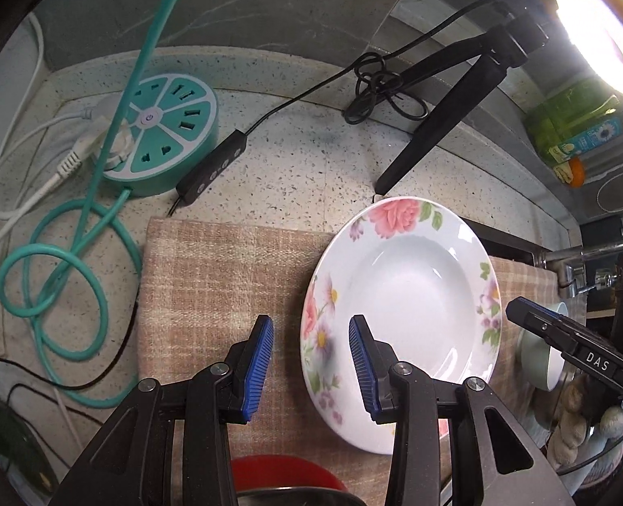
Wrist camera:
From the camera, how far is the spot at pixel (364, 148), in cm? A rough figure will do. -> 24 centimetres
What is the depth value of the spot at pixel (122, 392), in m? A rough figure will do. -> 0.13 metres
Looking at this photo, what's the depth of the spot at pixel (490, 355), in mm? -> 160 millimetres
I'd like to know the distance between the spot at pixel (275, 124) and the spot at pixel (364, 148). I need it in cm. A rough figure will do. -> 9 centimetres
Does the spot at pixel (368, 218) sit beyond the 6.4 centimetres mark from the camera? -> yep
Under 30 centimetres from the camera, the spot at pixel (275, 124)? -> yep
